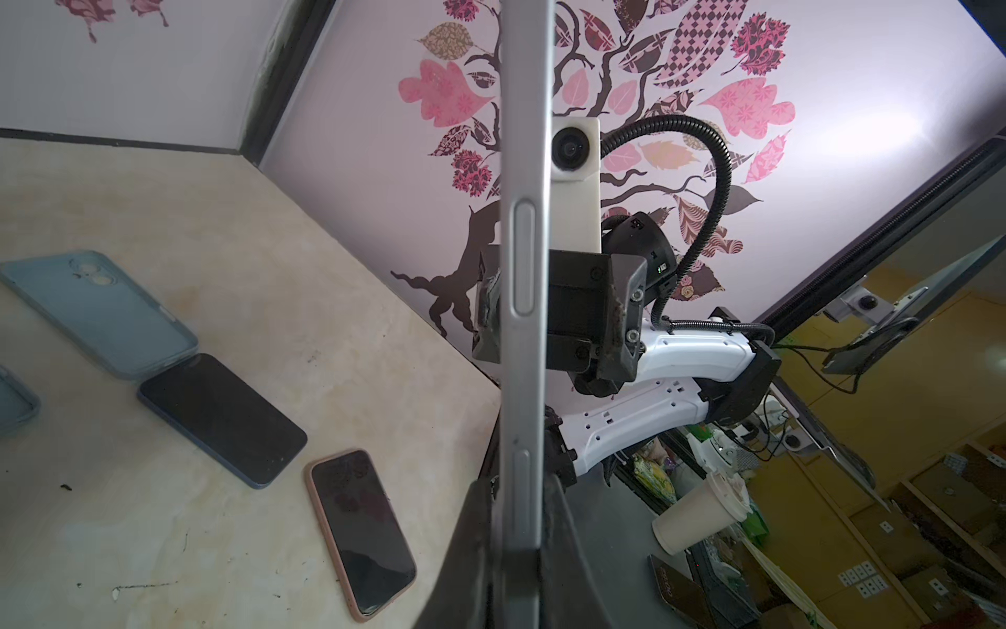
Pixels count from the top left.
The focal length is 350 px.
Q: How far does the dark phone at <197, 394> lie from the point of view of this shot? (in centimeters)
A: about 35.6 cm
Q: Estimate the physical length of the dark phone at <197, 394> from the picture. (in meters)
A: about 0.147 m
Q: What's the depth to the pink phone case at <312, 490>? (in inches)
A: about 14.6 in
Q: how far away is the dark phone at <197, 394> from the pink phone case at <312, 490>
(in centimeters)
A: about 14.7 cm
